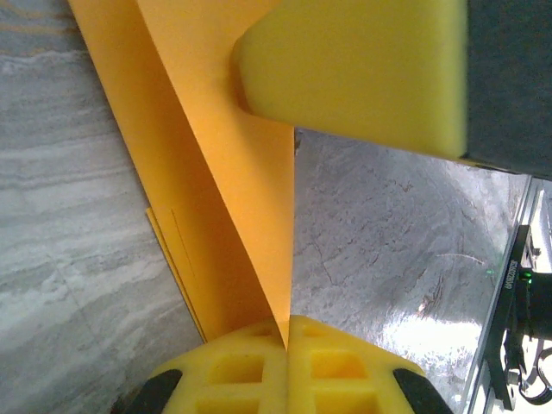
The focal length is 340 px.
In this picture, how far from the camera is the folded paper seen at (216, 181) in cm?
6.9

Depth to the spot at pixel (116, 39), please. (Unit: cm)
6.5

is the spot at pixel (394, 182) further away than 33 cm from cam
No.

